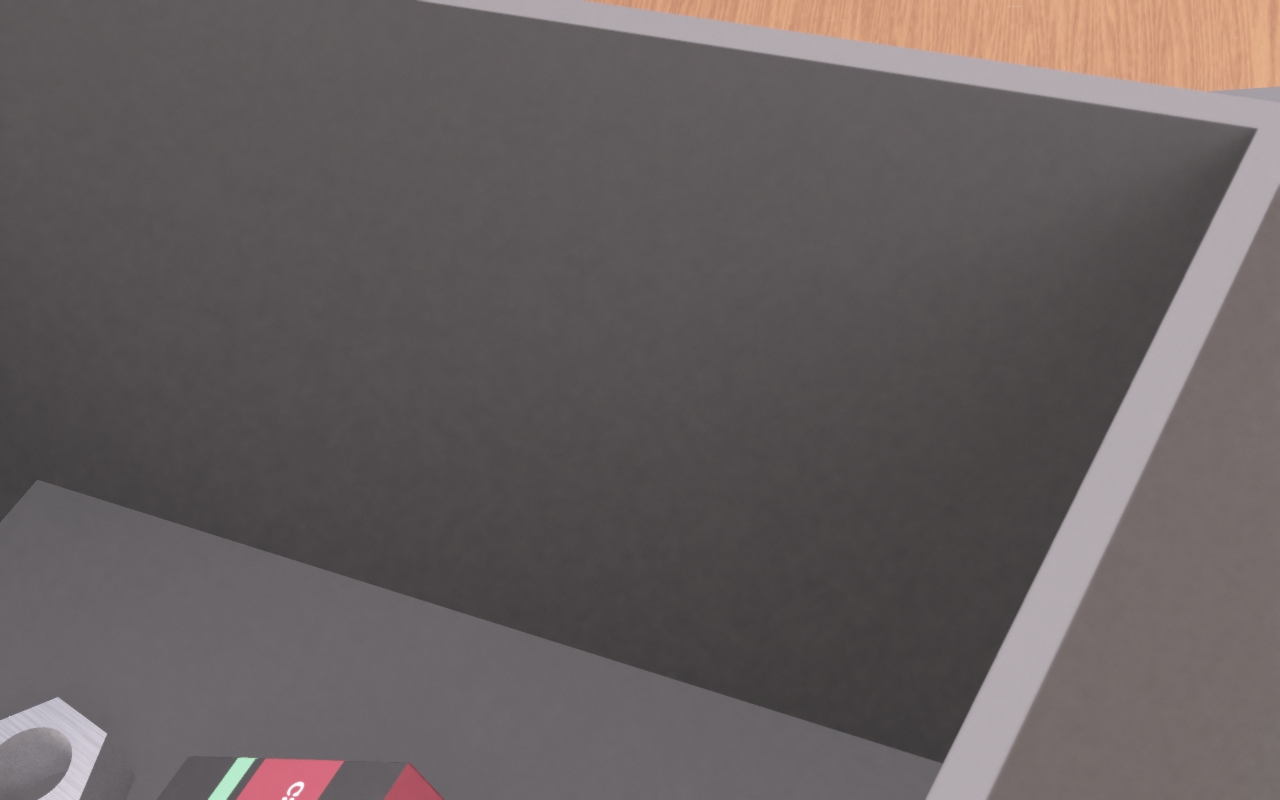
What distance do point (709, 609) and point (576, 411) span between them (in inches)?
2.68

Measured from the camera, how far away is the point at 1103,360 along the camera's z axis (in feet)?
1.293

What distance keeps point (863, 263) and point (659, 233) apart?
0.046 m

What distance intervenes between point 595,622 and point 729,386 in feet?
0.409

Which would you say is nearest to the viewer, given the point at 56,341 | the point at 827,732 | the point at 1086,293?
the point at 1086,293

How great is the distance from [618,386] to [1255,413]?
16.6cm

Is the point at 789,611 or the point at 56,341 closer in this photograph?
the point at 789,611

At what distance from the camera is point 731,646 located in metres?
0.535

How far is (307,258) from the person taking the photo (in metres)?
0.501

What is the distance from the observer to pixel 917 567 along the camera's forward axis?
471 millimetres

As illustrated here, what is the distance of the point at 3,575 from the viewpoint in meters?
0.643

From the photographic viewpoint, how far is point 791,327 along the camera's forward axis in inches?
16.99

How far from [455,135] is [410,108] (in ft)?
0.036

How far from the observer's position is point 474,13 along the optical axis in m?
0.409

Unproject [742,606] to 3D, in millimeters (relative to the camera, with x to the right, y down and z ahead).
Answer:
(25, 50, 519)

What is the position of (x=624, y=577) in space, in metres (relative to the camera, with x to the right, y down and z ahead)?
(-0.004, 0.044, 0.536)

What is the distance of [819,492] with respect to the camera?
0.469 metres

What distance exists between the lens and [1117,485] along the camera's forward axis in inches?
11.57

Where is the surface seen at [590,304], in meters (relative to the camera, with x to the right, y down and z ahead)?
(-0.011, -0.020, 0.459)

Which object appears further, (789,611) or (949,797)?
(789,611)

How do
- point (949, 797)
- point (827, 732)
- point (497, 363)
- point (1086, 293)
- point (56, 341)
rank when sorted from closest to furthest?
point (949, 797), point (1086, 293), point (497, 363), point (827, 732), point (56, 341)

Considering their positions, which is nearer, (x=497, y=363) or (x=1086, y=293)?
(x=1086, y=293)
